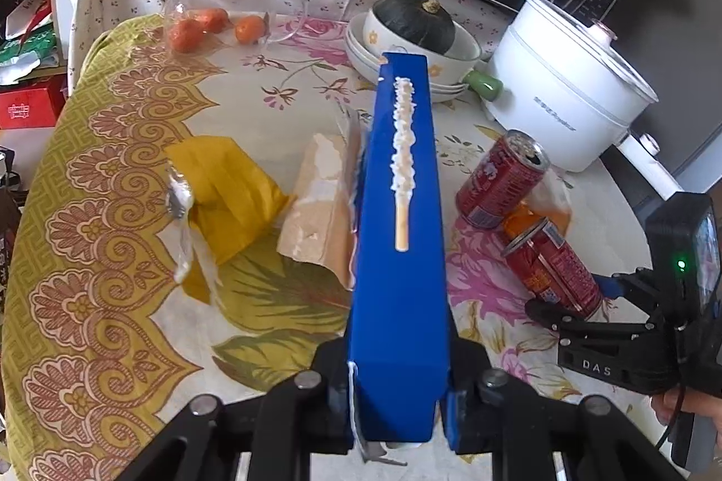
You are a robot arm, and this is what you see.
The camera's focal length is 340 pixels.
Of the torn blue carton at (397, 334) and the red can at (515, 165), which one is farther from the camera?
I'd go with the red can.
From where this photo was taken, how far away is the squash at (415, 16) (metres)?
Estimated at 0.326 metres.
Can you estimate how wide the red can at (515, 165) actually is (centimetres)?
My estimate is 4.8 centimetres.
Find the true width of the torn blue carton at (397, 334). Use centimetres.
That'd be about 2.4 centimetres.
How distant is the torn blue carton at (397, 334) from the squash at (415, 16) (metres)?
About 0.357 metres, straight-line.
